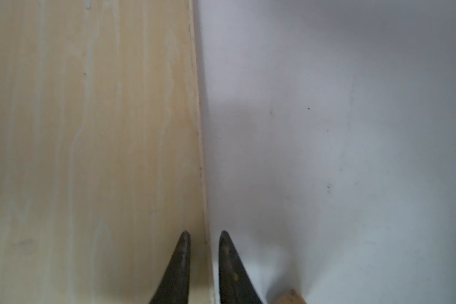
The camera sees the plywood sheet @ <68, 117> at a depth of 9.8 centimeters.
To center the plywood sheet @ <68, 117> on the tool axis, the gripper moves 7.1 centimeters left and 5.2 centimeters up.
